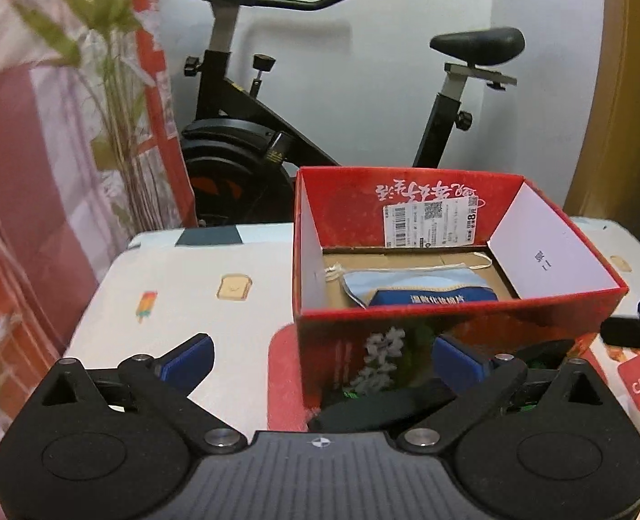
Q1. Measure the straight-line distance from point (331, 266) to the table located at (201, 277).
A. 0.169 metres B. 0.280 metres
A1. A.

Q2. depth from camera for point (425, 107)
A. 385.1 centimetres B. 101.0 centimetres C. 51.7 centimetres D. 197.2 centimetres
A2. B.

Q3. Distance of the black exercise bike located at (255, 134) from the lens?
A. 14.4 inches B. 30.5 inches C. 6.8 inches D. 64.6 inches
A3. B.

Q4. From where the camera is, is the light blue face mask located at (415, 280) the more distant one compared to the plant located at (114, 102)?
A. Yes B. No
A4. B.

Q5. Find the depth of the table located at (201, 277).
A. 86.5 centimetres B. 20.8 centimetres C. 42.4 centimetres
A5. C.

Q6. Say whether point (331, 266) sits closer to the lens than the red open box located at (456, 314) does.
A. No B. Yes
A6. A.

